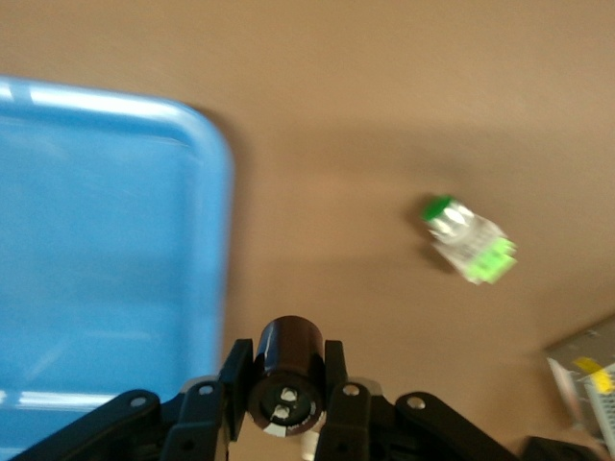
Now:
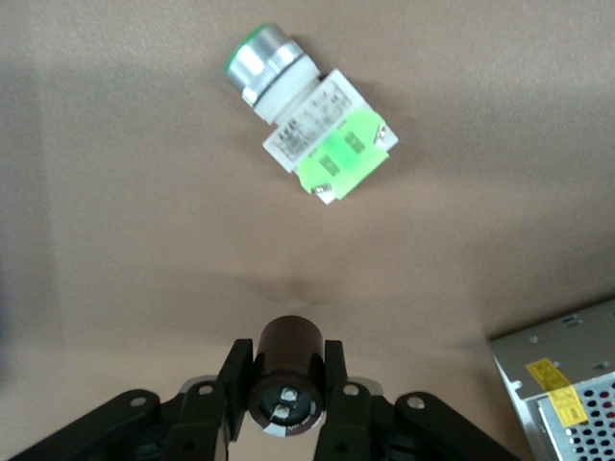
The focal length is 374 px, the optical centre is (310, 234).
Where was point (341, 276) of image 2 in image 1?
[461, 319]
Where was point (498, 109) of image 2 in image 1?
[548, 224]
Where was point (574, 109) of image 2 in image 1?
[585, 223]
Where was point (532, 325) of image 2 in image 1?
[566, 338]
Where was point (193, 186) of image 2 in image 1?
[381, 274]
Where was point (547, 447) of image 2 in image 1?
[583, 408]
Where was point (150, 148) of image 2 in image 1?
[358, 254]
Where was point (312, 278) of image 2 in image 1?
[445, 322]
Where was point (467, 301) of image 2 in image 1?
[531, 327]
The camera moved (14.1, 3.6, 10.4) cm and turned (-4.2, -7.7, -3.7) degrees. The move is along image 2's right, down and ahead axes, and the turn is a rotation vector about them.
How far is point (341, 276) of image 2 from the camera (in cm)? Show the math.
Same point in image 1: (461, 319)
Lens distortion: small
Without the rotation = (461, 319) rotated by (4.2, 7.7, 3.7) degrees = (515, 307)
Parallax in x = 515 − 341 = 174 px
Pixels from centre = 515 − 310 = 205 px
Depth = (focal length × move right − pixels from centre × move ahead) ÷ parallax = (374 × 14.1 − 205 × 10.4) ÷ 174 = (5273.4 − 2132) ÷ 174 = 3141.4 ÷ 174 = 18.1 cm
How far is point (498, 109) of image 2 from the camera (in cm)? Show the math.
Same point in image 1: (548, 224)
Lens distortion: small
Without the rotation = (548, 224) rotated by (4.2, 7.7, 3.7) degrees = (628, 213)
Parallax in x = 628 − 498 = 130 px
Pixels from centre = 628 − 310 = 318 px
Depth = (focal length × move right − pixels from centre × move ahead) ÷ parallax = (374 × 14.1 − 318 × 10.4) ÷ 130 = (5273.4 − 3307.2) ÷ 130 = 1966.2 ÷ 130 = 15.1 cm
